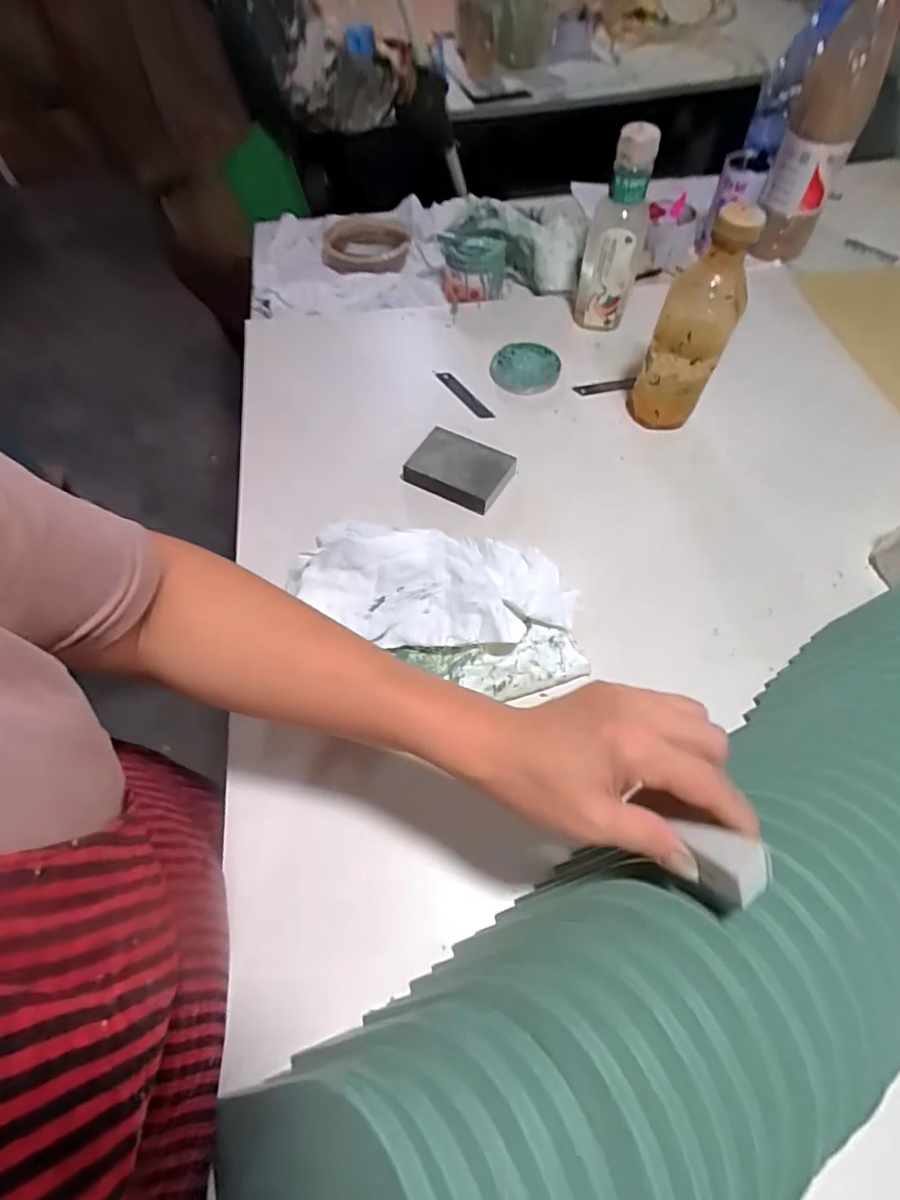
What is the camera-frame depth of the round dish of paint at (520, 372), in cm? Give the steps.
Opposite edges: (489, 368), (561, 368)
Actual size parallel to the image plane ≈ 8.7 cm
Apparent size = 561 - 489 = 72 px
Focal length ≈ 550 px
Distance from the camera = focal length × actual size / apparent size = 550 × 8.7 / 72 = 66.5 cm
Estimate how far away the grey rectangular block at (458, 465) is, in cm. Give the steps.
Opposite edges: (415, 449), (504, 489)
Actual size parallel to the image plane ≈ 10.2 cm
Apparent size = √((504 - 415)² + (489 - 449)²) = 98 px
Distance from the camera = focal length × actual size / apparent size = 550 × 10.2 / 98 = 57.2 cm
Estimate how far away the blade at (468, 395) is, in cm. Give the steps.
Opposite edges: (439, 372), (488, 419)
Actual size parallel to the image plane ≈ 8.1 cm
Apparent size = √((488 - 439)² + (419 - 372)²) = 68 px
Distance from the camera = focal length × actual size / apparent size = 550 × 8.1 / 68 = 65.5 cm
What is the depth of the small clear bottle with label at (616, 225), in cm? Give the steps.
Opposite edges: (645, 122), (592, 331)
Actual size parallel to the image plane ≈ 25.1 cm
Apparent size = √((645 - 592)² + (331 - 122)²) = 216 px
Distance from the camera = focal length × actual size / apparent size = 550 × 25.1 / 216 = 63.9 cm
